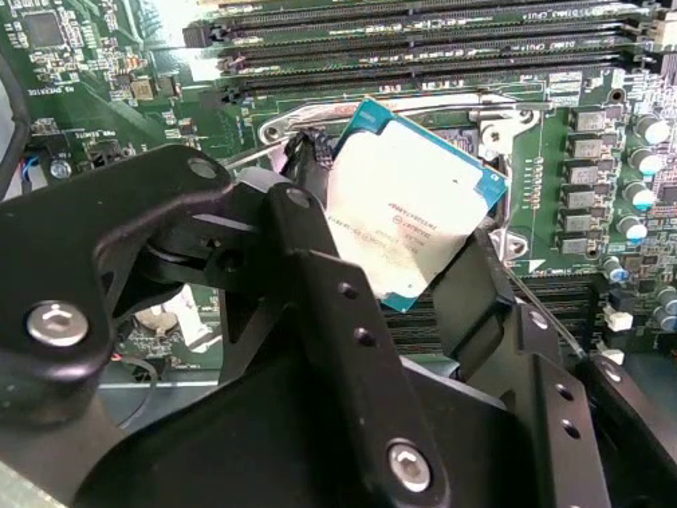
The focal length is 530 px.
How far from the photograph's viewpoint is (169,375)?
10.67 inches

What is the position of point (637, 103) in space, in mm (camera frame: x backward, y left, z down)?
(-188, -109, -55)

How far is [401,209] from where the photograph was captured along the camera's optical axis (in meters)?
0.148

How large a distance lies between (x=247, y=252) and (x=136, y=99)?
4.76 inches

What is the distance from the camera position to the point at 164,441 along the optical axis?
0.062 metres

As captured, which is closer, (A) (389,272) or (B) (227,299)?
(B) (227,299)

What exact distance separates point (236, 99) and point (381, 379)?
0.138m

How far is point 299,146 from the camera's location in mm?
144

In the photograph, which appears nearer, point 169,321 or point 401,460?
point 401,460

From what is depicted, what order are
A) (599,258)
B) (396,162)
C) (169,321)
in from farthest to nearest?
(169,321) → (599,258) → (396,162)

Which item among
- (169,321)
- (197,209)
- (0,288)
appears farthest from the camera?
(169,321)

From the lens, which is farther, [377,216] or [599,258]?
[599,258]

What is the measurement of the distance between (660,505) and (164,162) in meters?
0.110

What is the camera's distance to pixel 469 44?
0.178 m

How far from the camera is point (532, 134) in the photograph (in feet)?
0.643

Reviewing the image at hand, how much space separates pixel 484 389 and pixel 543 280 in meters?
0.133

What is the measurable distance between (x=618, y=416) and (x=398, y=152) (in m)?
0.080

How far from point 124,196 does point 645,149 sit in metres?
0.186

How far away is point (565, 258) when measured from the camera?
0.734 ft

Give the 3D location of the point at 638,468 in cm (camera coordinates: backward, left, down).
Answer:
(-9.8, -5.6, 4.0)

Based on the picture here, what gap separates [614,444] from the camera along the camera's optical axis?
0.343ft

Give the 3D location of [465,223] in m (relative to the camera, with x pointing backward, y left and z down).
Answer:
(-0.150, -0.036, -0.009)

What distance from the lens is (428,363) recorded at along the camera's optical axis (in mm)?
259
